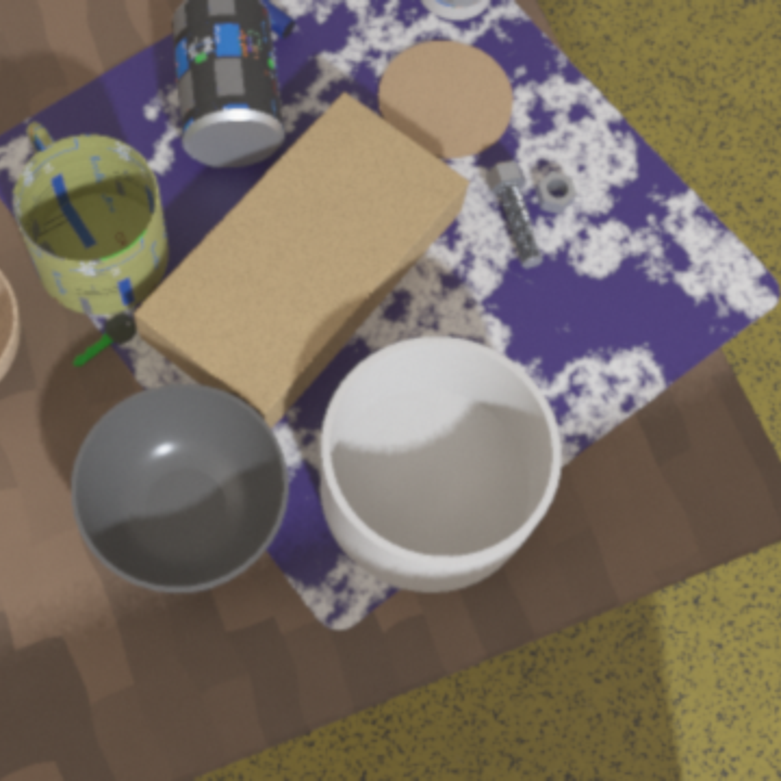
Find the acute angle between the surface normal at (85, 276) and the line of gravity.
90 degrees

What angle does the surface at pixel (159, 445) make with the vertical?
46 degrees

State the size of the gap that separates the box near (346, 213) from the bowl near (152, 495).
0.7 cm

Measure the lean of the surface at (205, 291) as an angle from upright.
90 degrees

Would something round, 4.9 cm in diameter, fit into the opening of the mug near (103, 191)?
yes

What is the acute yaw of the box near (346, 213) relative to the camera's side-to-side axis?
52 degrees

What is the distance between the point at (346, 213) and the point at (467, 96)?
16.4 cm

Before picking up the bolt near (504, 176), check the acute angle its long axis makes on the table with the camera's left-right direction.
76 degrees

